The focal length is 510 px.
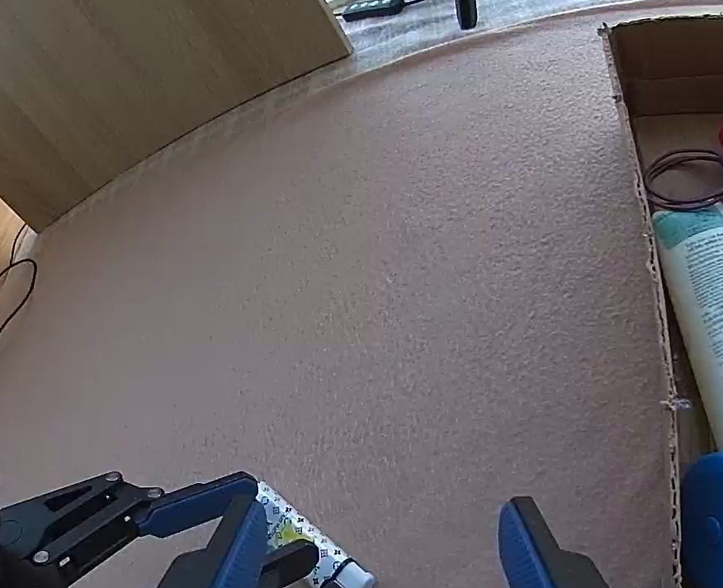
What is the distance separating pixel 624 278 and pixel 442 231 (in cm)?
10.4

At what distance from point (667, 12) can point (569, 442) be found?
1.074 ft

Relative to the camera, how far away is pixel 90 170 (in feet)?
1.896

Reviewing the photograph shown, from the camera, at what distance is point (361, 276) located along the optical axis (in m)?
0.292

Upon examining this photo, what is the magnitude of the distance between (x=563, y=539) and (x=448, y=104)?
28.1 centimetres

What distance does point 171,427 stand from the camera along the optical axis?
311 mm

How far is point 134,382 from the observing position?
1.167 ft

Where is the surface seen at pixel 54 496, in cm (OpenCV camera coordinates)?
(-14.6, 8.9, 19.4)

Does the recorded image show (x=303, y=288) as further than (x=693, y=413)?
Yes

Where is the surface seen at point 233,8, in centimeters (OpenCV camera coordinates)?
(-11.9, -27.1, 41.4)

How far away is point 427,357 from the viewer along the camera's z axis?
246 mm

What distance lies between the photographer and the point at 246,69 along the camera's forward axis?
0.464 metres

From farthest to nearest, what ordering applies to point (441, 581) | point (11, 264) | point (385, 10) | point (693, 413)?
point (11, 264) > point (385, 10) > point (441, 581) > point (693, 413)

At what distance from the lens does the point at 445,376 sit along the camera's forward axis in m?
0.236

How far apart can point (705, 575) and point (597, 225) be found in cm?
17.1

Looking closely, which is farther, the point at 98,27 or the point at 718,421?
the point at 98,27

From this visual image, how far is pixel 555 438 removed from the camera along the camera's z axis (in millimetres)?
196
